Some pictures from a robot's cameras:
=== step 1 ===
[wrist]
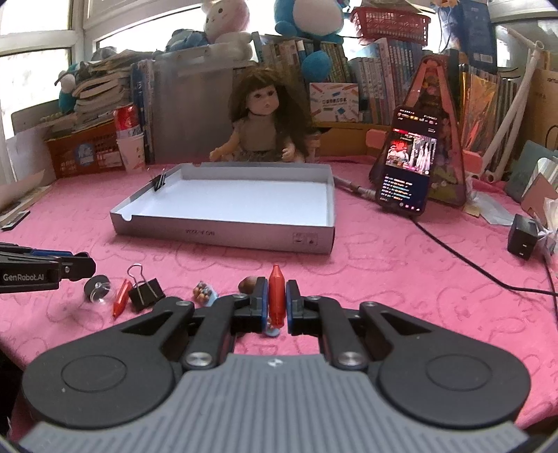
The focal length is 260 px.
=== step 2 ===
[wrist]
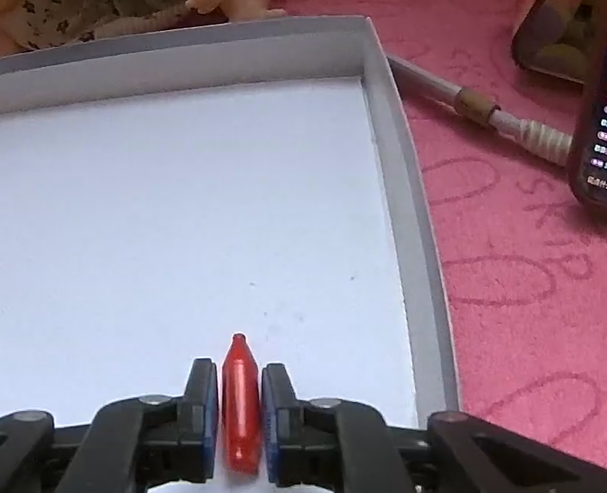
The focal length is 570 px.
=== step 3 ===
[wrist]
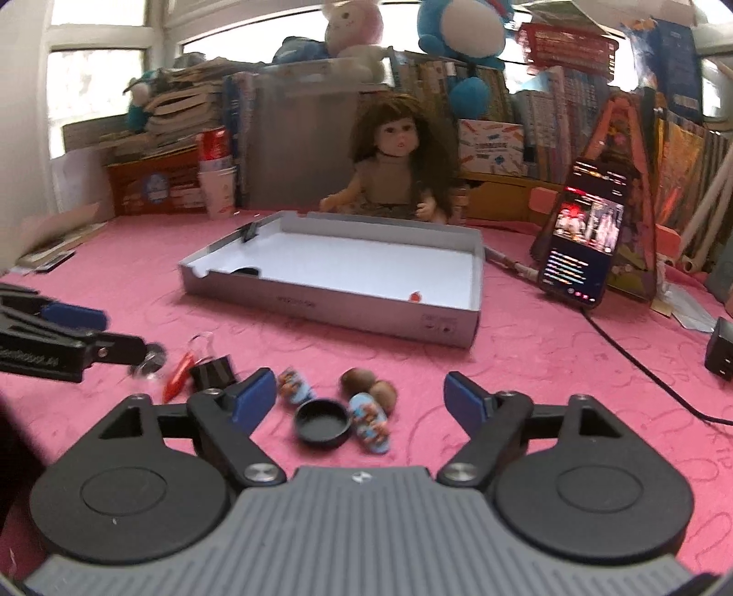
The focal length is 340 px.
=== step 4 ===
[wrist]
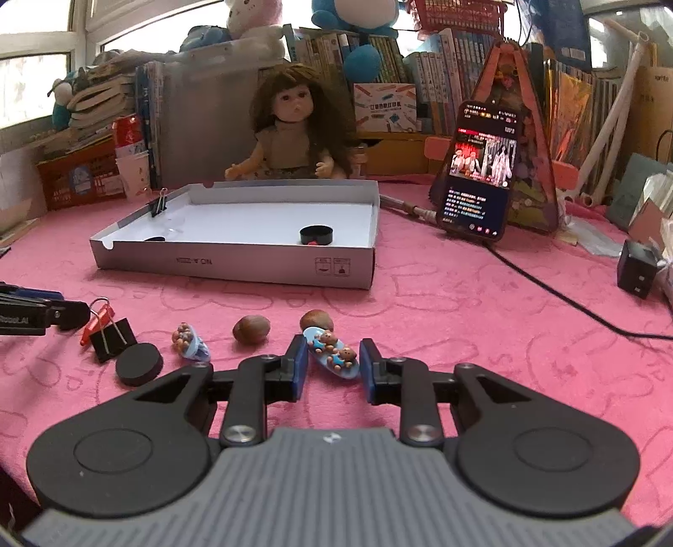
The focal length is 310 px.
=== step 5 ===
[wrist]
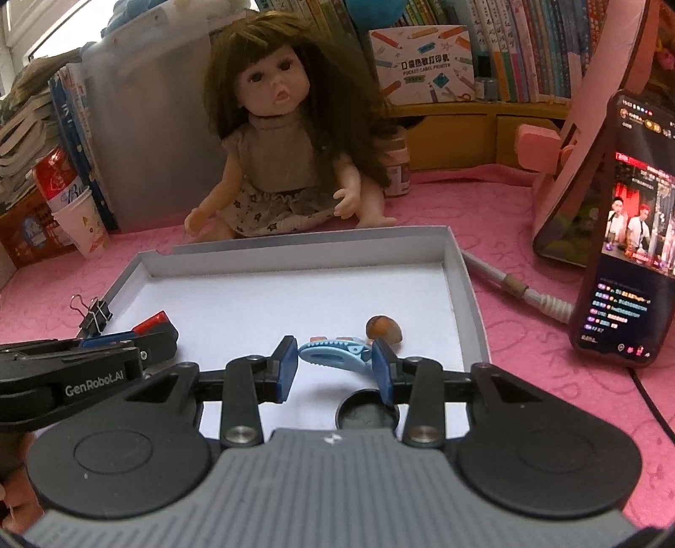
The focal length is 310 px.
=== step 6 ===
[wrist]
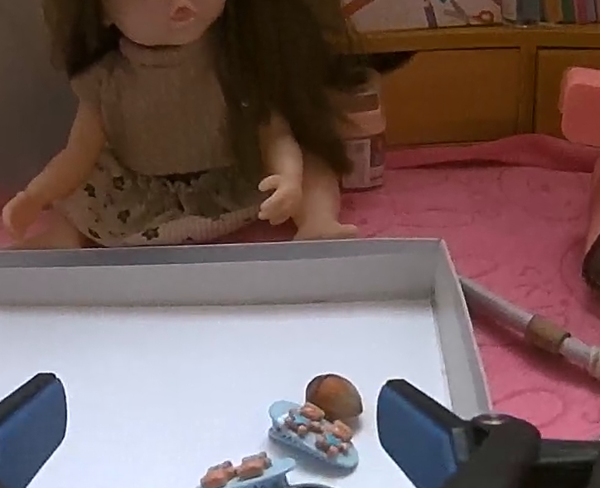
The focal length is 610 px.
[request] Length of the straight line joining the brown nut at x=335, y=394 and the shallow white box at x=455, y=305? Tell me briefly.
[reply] Around 0.065 m, point to point.
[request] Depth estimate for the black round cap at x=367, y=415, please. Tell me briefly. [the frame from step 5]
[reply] Depth: 0.156 m.
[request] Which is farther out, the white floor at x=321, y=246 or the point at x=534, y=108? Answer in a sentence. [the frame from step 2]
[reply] The point at x=534, y=108 is farther.
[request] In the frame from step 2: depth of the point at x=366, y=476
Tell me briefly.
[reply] 0.073 m or so.
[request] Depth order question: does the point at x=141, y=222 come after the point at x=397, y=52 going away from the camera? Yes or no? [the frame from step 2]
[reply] No
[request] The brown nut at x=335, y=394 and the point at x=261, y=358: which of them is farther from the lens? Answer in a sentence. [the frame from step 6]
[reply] The point at x=261, y=358 lies farther out.
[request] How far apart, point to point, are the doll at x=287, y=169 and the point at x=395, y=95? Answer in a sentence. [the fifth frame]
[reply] My estimate is 0.157 m.
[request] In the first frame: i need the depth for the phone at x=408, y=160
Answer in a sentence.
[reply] The phone at x=408, y=160 sits about 0.350 m away.
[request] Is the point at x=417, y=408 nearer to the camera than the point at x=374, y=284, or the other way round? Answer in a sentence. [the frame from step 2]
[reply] The closer one is the point at x=417, y=408.
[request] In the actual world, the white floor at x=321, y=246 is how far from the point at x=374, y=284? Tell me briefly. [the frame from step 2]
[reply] Straight line: 0.026 m.
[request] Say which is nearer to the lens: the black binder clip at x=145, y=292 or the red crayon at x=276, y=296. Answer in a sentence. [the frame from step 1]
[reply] That would be the red crayon.
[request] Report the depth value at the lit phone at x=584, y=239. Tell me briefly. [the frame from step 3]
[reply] 0.315 m.
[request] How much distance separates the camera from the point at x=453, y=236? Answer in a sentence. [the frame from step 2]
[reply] It's roughly 0.216 m from the lens.
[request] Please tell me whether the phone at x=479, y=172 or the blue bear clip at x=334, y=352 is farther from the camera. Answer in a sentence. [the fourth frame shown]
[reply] The phone is further away.
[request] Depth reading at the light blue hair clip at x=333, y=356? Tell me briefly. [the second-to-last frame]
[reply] Around 0.140 m.
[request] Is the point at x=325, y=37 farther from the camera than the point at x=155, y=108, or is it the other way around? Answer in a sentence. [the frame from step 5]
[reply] The point at x=155, y=108 is more distant.
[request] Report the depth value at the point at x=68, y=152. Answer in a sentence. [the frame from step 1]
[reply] The camera is 0.642 m from the point at x=68, y=152.
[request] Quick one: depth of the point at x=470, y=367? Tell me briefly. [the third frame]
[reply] Roughly 0.244 m from the viewpoint.
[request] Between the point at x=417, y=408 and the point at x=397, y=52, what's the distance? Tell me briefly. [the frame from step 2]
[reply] Roughly 0.205 m.
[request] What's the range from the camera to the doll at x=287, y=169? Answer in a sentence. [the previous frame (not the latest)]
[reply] The doll at x=287, y=169 sits about 0.298 m away.
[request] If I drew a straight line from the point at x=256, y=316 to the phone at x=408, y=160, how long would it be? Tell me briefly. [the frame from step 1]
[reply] ~0.357 m
